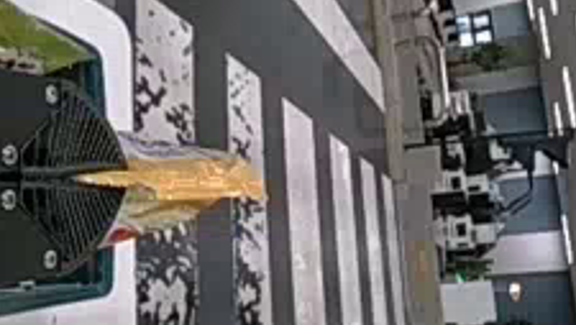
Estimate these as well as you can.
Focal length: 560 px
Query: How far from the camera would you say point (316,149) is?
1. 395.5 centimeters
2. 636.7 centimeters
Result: 1.
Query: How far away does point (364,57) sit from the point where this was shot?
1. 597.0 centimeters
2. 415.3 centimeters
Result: 1.
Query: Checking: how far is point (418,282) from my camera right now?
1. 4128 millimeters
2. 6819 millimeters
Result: 2.
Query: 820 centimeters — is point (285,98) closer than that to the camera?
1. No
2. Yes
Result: 2.
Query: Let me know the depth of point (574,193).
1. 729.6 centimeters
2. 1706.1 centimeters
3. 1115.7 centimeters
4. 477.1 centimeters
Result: 3.
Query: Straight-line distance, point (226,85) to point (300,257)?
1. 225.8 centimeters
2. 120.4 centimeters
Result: 2.
